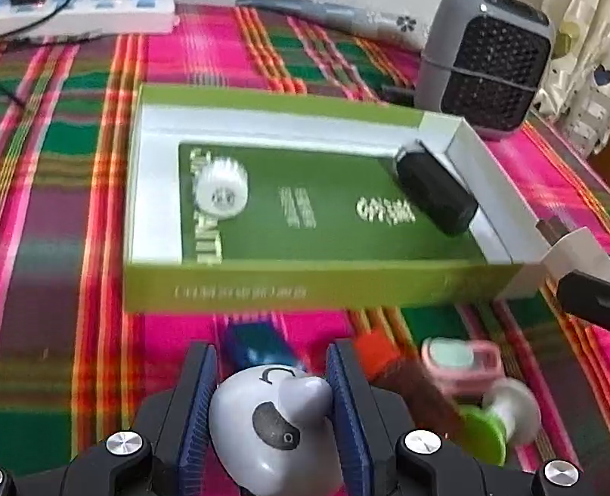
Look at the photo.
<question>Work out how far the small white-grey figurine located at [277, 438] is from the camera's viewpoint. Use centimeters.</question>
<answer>9.8 cm</answer>
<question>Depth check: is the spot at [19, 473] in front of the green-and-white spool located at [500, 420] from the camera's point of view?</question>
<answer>yep</answer>
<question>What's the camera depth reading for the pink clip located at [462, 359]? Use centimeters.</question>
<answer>19.9 cm</answer>
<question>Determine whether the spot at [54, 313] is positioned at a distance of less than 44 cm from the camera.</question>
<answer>yep</answer>
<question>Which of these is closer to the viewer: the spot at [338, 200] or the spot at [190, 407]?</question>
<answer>the spot at [190, 407]</answer>
